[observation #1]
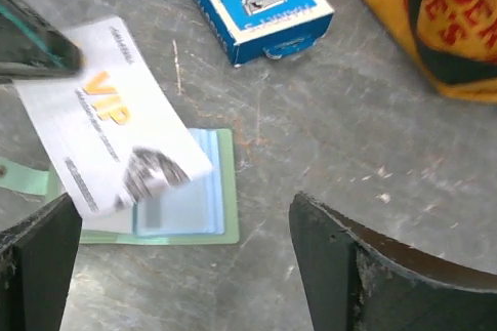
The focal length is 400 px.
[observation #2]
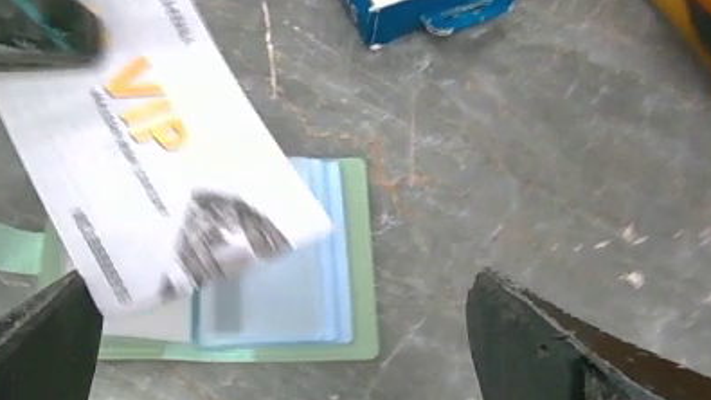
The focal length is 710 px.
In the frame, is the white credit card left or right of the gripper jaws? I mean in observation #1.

left

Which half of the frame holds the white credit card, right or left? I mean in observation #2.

left

